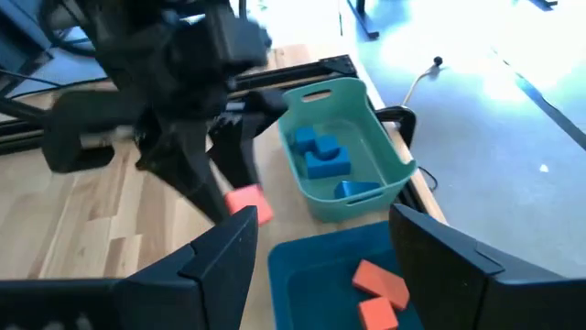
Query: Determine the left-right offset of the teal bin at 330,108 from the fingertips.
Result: 4.1 centimeters right
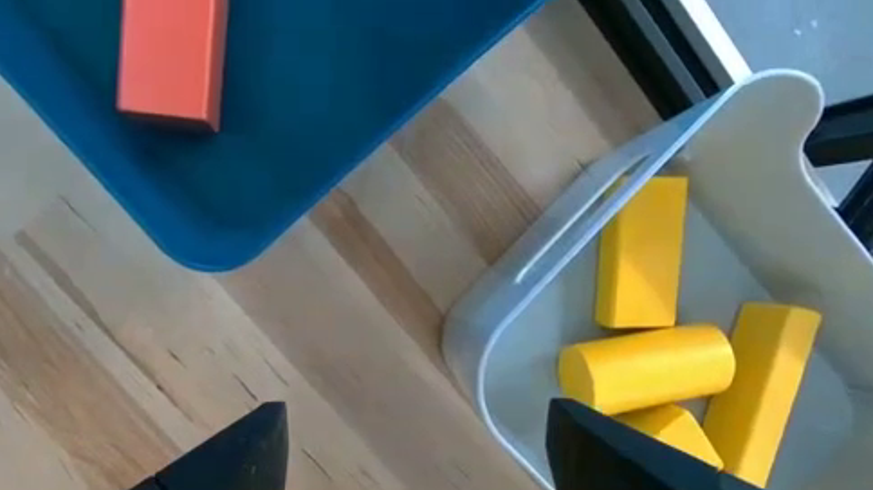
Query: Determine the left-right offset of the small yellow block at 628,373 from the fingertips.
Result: 8.9 centimeters right
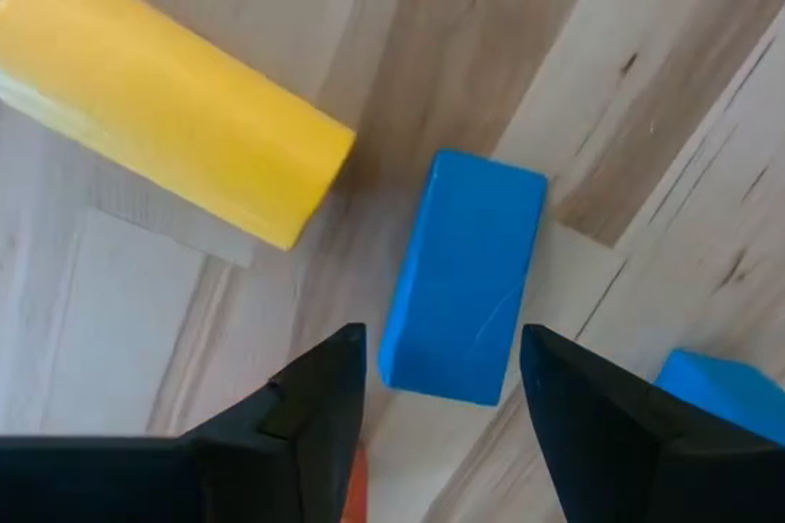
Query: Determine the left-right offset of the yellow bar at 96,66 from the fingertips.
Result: 6.5 centimeters left
